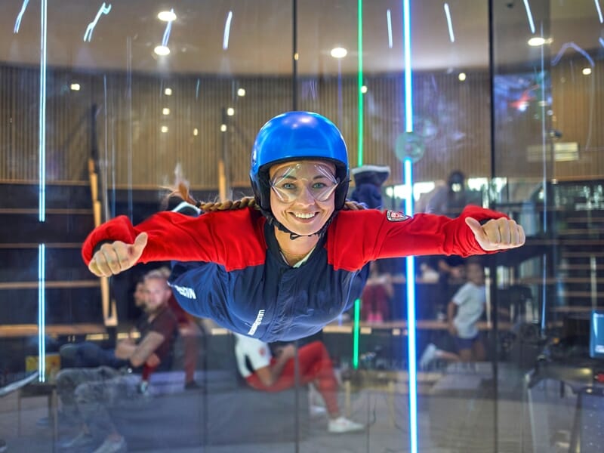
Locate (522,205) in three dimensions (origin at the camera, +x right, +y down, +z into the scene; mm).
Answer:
(1332, -126, 3670)

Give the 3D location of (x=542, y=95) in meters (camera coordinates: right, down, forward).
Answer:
(1.46, -0.80, 3.69)

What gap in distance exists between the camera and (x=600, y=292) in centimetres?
371

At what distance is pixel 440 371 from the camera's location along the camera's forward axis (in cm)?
379

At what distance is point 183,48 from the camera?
3.45m

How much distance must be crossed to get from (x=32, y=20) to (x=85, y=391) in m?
2.05

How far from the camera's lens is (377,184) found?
8.98 ft

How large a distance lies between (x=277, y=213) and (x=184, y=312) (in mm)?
2066

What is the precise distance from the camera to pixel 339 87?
142 inches

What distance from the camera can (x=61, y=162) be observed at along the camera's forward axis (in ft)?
11.0

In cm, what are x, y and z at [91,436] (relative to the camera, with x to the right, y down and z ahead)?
(-120, 119, 346)

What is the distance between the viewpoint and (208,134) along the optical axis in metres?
3.56

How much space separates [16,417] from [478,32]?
339 centimetres

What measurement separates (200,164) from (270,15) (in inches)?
37.2

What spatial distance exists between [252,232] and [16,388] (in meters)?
2.10

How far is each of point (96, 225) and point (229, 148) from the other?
879mm

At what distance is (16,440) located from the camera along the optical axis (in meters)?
3.23

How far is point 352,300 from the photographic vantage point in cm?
240
